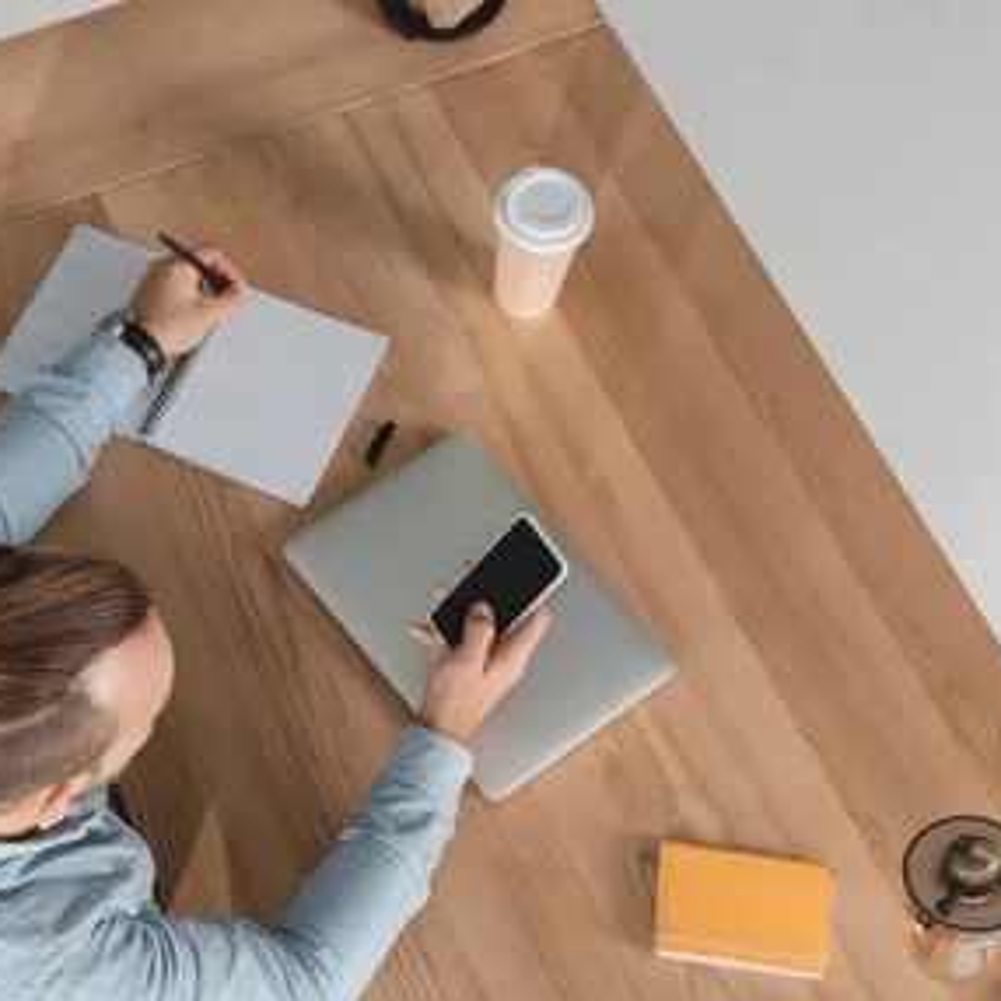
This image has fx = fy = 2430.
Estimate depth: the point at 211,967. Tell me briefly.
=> Around 2.05 m.
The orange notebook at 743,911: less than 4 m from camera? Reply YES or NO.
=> YES
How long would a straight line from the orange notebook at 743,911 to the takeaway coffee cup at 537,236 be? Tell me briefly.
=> Approximately 0.67 m.
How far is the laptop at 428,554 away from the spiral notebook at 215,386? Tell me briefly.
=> Just about 0.28 m.
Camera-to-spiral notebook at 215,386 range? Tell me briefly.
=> Maybe 2.40 m.
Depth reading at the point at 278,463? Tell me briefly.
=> Its depth is about 2.36 m.
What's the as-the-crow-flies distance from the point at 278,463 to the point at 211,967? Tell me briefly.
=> ~0.55 m
